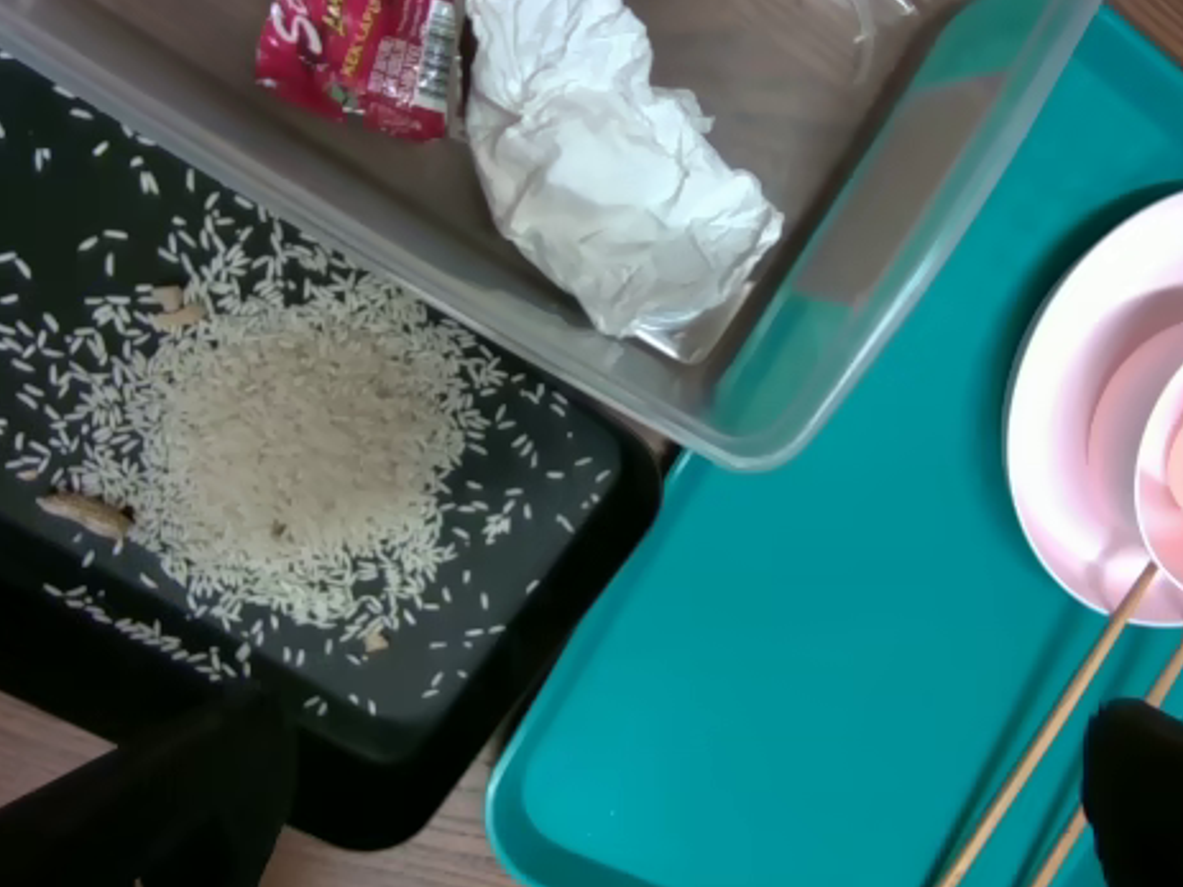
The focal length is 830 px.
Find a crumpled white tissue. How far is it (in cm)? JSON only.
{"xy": [601, 154], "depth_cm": 24.7}
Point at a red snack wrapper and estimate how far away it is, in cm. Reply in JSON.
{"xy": [361, 39], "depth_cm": 25.8}
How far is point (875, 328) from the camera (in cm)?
22.5
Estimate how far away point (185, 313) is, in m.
0.280
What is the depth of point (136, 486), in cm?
29.1
